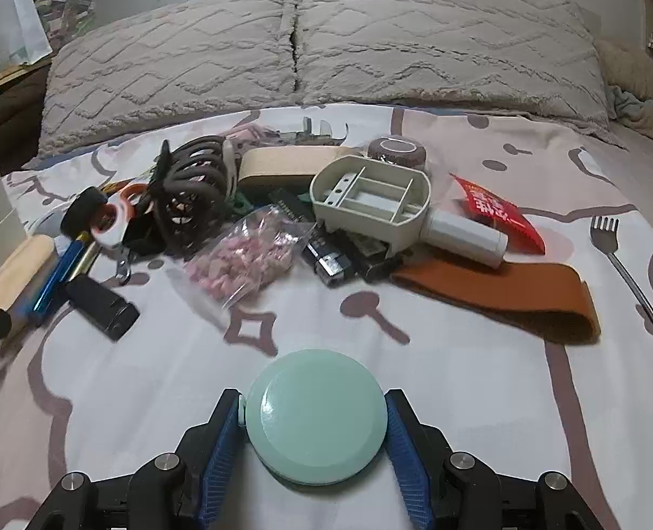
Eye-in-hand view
the orange strap at (511, 293)/the round mint-green compact at (317, 422) farther from lens: The orange strap
the spot at pixel (282, 251) z-depth: 166 millimetres
range the round mint-green compact at (317, 422) to the orange strap at (511, 293): 109 millimetres
nearer of the spot at pixel (414, 315) and the beige lint remover at (387, 201): The spot at pixel (414, 315)
the spot at pixel (459, 95) z-depth: 489 millimetres
depth to the spot at pixel (138, 277): 185 millimetres
